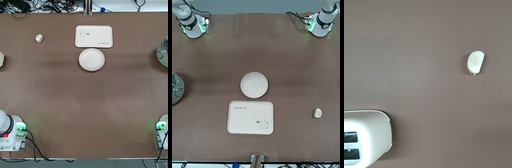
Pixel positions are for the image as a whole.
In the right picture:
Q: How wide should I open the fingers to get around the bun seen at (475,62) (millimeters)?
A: 45 mm
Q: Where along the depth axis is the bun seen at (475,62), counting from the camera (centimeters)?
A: 57.4 cm
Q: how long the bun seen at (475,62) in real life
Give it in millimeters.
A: 68 mm
